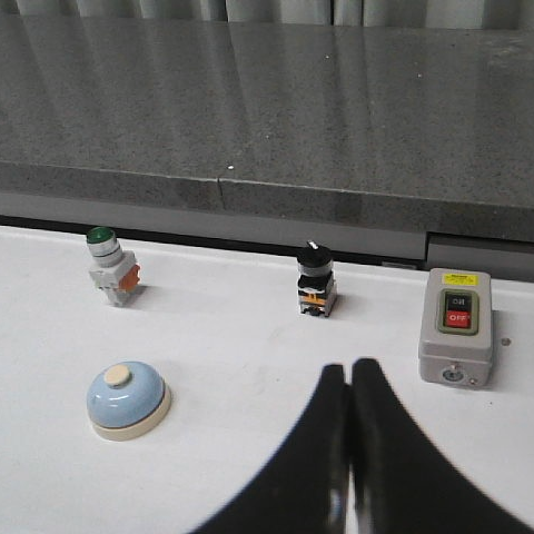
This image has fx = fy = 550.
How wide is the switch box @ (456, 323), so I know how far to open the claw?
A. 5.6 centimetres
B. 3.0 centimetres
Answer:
A
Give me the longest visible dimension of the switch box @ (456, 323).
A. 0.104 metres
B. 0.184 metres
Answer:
A
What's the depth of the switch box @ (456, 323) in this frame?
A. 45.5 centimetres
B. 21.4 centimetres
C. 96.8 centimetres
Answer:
A
